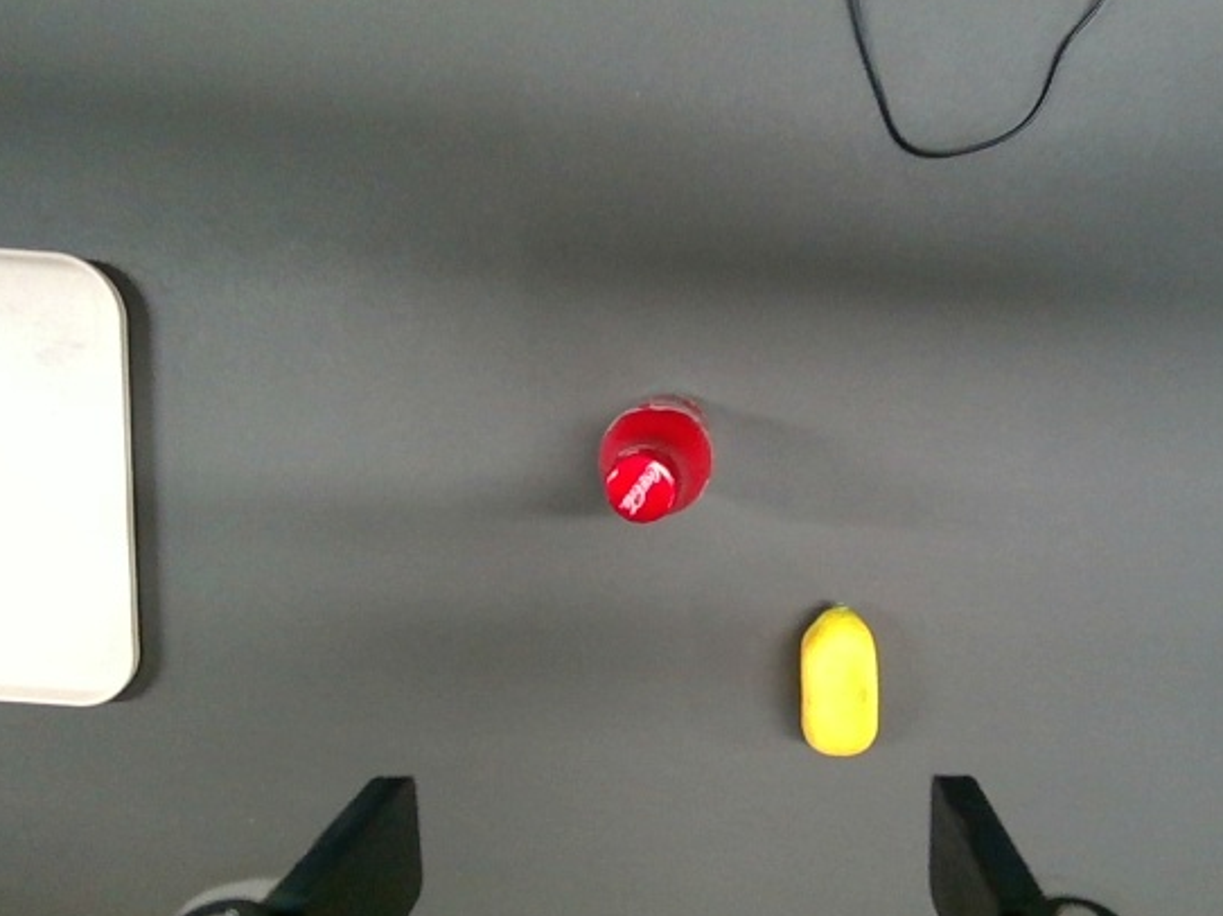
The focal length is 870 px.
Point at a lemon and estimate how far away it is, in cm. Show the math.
Pixel: (840, 677)
Edge pixels: (840, 605), (840, 756)
Apparent size = 756 - 605 = 151 px
True size ~ 8.6 cm
Depth = focal length * true size / apparent size = 870 * 8.6 / 151 = 49.5 cm
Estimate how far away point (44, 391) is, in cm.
49.9
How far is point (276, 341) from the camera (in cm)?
49.6
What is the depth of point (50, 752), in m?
0.54
